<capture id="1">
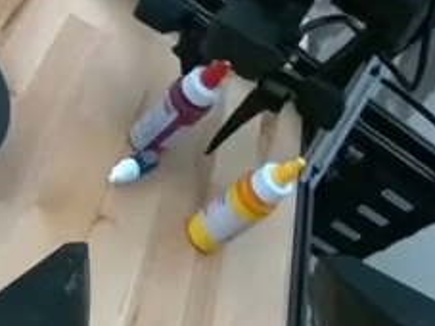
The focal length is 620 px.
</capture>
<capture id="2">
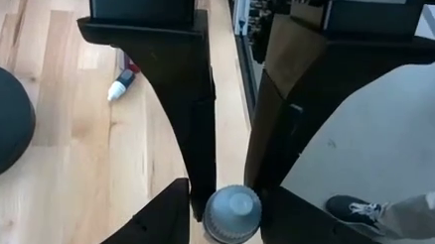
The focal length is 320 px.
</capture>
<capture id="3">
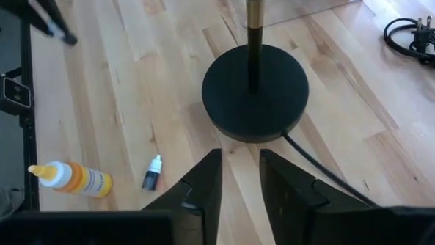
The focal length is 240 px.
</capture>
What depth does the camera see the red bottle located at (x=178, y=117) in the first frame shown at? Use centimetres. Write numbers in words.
Forty-eight centimetres

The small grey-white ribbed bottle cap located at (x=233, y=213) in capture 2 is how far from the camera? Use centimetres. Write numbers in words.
Nine centimetres

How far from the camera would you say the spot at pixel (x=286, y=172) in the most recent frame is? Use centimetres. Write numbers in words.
Eight centimetres

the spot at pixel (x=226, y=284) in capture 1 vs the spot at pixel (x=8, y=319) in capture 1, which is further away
The spot at pixel (x=226, y=284) in capture 1

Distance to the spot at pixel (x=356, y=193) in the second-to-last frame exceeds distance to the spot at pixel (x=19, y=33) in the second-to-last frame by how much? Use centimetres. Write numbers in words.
One hundred one centimetres

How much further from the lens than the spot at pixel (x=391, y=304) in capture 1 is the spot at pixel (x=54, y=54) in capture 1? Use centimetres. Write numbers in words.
Forty-three centimetres

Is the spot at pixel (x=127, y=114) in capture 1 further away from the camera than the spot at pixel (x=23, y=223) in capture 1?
Yes

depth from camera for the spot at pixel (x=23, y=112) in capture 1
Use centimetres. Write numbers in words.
Forty-six centimetres

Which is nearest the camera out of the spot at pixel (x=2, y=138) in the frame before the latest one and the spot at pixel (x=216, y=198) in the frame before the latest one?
The spot at pixel (x=216, y=198) in the frame before the latest one

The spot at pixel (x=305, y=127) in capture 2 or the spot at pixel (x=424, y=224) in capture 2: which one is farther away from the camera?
The spot at pixel (x=424, y=224) in capture 2

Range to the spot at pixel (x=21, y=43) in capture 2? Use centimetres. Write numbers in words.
Forty-two centimetres

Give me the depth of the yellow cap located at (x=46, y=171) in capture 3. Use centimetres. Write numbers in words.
Twenty-five centimetres

